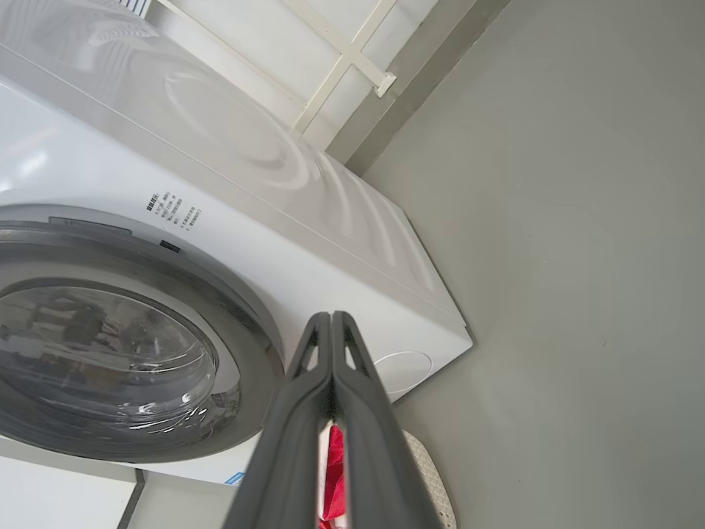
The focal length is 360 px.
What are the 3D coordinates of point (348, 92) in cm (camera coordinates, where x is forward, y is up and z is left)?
(113.1, 54.3, 1.4)

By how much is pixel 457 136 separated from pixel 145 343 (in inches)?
29.92

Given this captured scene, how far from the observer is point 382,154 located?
1.09m

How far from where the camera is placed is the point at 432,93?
1003mm

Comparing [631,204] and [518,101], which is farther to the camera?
[518,101]

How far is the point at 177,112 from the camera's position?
0.42 m

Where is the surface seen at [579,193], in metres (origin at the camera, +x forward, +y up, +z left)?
(0.551, 0.104, -0.332)

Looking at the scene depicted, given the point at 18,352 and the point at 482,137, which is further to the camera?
the point at 482,137

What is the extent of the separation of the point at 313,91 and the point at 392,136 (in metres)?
0.29

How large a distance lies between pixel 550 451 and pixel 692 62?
543mm

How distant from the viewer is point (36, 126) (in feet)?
0.92

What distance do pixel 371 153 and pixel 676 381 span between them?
0.89 m

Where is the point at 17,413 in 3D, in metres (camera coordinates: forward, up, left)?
(0.475, -0.223, 0.498)

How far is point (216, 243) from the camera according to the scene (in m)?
0.38

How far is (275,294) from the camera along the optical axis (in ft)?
1.42

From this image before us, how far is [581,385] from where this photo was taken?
1.455ft

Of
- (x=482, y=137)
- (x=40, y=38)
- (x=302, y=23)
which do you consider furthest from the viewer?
(x=302, y=23)

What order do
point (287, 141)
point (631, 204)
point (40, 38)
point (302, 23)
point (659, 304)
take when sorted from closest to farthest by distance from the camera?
point (40, 38), point (659, 304), point (631, 204), point (287, 141), point (302, 23)

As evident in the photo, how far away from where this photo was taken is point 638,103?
0.54 meters

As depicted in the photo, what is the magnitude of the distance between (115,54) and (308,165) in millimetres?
314

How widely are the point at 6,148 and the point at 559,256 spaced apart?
661 millimetres

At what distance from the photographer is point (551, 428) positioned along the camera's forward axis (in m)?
0.45

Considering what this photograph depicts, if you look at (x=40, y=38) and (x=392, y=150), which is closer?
(x=40, y=38)
